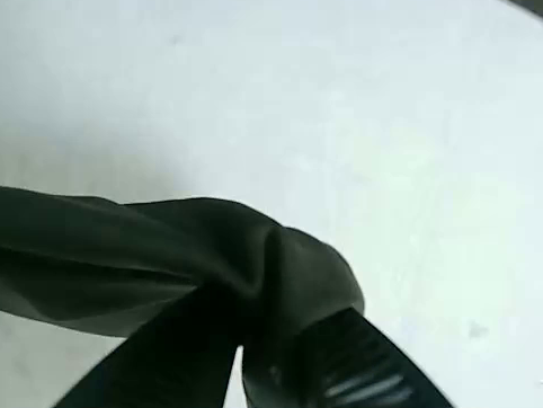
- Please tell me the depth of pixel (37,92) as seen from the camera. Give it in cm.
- It's roughly 27.6 cm from the lens.
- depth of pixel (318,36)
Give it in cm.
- 32.3 cm, roughly.
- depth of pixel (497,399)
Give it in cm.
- Its depth is about 28.0 cm.
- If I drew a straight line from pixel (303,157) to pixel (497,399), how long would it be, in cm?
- 17.6 cm
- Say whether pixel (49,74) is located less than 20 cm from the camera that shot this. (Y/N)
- N
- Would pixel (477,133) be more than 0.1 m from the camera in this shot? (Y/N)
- Y
